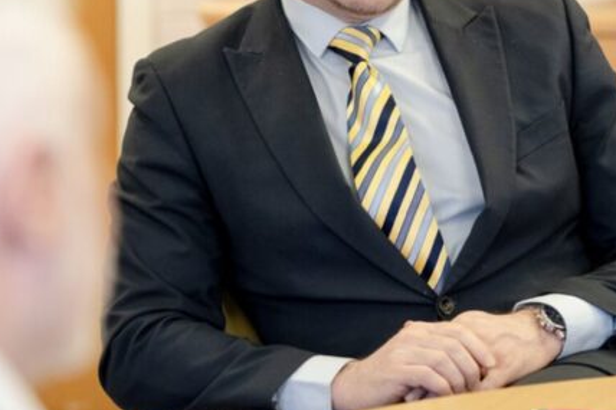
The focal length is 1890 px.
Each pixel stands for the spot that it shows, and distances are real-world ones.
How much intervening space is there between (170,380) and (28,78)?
1228 millimetres

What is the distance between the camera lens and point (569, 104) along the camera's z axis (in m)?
2.66

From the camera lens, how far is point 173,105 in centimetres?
250

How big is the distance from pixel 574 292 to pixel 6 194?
1.46 m

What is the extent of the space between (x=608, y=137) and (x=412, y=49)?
30 cm

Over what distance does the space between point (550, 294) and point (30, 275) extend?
4.75 feet

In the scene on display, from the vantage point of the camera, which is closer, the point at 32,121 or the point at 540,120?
the point at 32,121

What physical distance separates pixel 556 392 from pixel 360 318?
0.54 meters

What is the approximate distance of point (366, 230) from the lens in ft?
8.02

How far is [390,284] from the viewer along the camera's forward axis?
2.47 metres

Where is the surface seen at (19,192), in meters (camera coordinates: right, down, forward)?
(-0.16, -0.01, 1.06)

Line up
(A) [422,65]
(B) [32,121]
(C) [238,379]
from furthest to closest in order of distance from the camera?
(A) [422,65] > (C) [238,379] > (B) [32,121]

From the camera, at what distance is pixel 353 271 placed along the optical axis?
2.47 metres

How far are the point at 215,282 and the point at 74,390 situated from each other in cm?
219

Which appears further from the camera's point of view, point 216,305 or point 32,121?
point 216,305

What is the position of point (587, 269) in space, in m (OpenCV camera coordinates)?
(0.39, 0.09, 2.62)

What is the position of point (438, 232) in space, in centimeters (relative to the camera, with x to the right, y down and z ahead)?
(17, 4, 250)

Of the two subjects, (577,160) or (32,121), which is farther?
(577,160)

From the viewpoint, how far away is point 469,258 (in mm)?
2481

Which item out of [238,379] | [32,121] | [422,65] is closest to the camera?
[32,121]

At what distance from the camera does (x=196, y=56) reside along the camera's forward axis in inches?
100

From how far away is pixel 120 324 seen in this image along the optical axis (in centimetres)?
236

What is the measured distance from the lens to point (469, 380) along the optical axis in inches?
86.8
